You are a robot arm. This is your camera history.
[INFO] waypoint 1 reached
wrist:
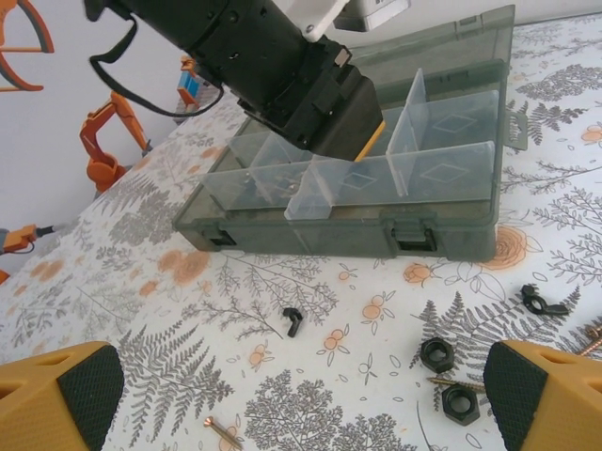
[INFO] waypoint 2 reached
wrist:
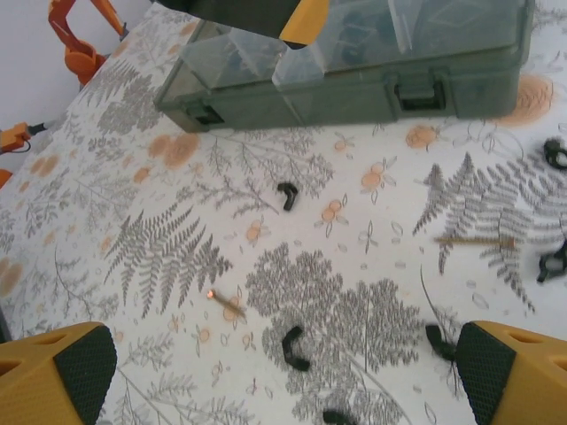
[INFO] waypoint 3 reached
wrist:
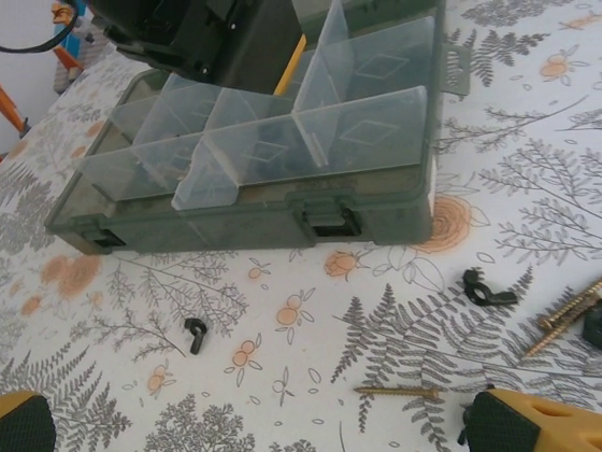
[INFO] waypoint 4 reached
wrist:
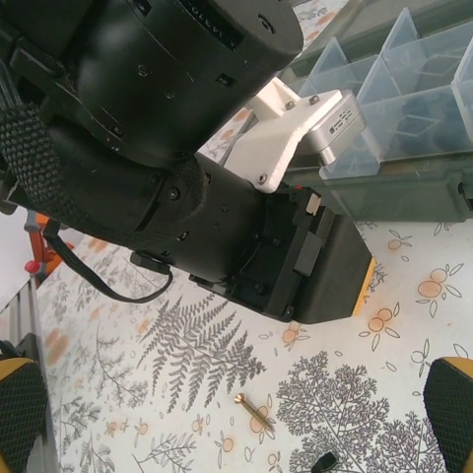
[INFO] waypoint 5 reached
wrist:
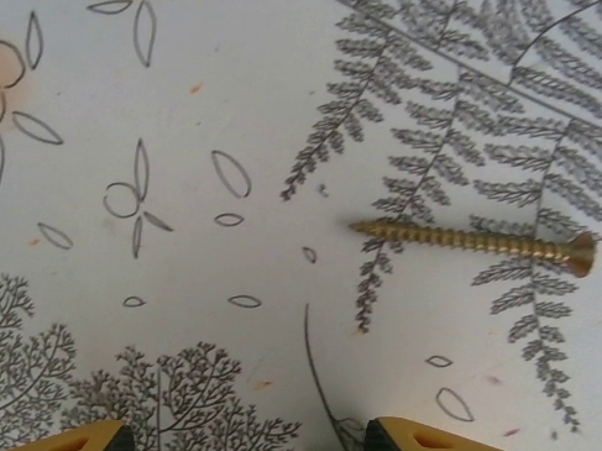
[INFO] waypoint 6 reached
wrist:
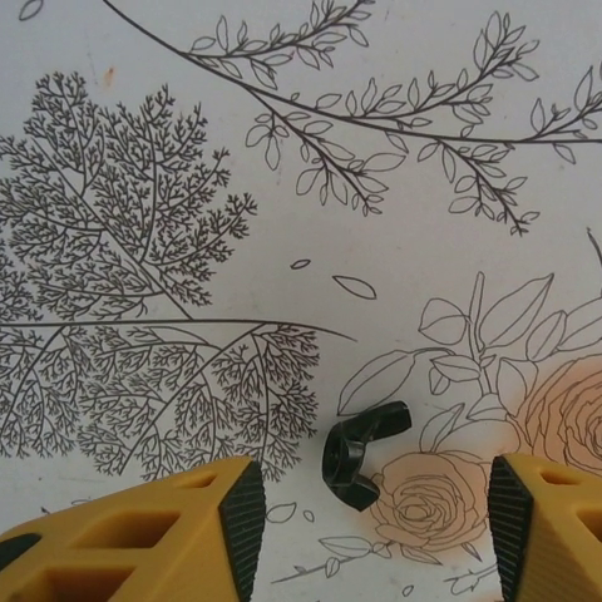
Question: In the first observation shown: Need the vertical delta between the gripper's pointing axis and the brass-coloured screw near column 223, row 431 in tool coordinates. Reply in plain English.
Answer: In the eye-in-hand camera, the up/down gap between the gripper's aim and the brass-coloured screw near column 223, row 431 is 6.5 inches down.

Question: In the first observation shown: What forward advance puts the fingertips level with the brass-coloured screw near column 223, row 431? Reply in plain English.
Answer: Measured along the approach axis, the fingertips are short of the brass-coloured screw near column 223, row 431 by 3.7 inches.

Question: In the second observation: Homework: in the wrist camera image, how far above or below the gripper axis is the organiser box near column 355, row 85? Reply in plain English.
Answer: According to the wrist camera, the organiser box near column 355, row 85 sits relative to the claw's center line at 1.8 inches up.

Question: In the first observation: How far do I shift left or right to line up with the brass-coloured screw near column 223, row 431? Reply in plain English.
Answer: To be in line with the brass-coloured screw near column 223, row 431, the fingertips should slide 2.1 inches left.

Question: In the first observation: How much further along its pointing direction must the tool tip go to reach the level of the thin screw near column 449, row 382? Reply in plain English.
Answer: Looking down the gripper's axis, the fingertips are behind the thin screw near column 449, row 382 by 3.2 inches.

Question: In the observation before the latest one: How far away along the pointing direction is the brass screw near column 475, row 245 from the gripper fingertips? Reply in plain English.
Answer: The approach-axis offset between the TCP and the brass screw near column 475, row 245 is 0.3 inches.

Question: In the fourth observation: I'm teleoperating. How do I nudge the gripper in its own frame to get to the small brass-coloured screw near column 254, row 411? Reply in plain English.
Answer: For the tool tip to get to the small brass-coloured screw near column 254, row 411, move it 0.5 inches right, 5.5 inches down and 4.1 inches forward.

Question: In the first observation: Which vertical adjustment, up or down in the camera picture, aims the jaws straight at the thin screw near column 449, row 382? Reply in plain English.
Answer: To aim directly at the thin screw near column 449, row 382, the end effector must shift, in its own camera frame, down.

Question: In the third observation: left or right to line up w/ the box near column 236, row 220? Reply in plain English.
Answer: To center on the box near column 236, row 220, the arm must translate left.

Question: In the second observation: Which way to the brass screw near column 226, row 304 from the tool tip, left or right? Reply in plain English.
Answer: Horizontally, the brass screw near column 226, row 304 is offset from the gripper to the left.

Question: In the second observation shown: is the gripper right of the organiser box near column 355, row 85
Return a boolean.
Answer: False

